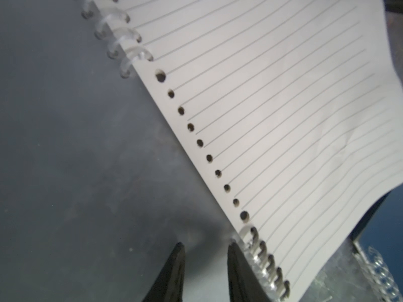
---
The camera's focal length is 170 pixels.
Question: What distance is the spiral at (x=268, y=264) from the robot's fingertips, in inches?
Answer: 1.8in

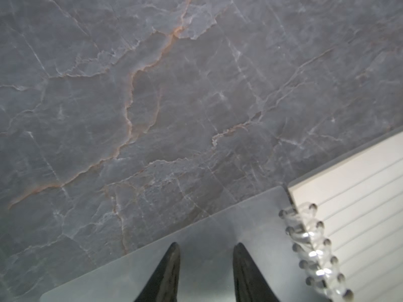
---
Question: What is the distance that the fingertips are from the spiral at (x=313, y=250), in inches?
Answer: 2.3in

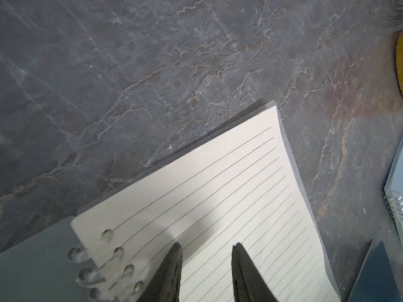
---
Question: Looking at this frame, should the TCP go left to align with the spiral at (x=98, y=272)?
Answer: Yep

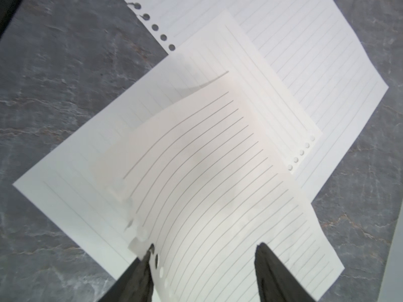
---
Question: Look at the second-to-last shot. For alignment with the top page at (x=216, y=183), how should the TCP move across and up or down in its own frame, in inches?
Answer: 0.2in to the right and 0.8in up

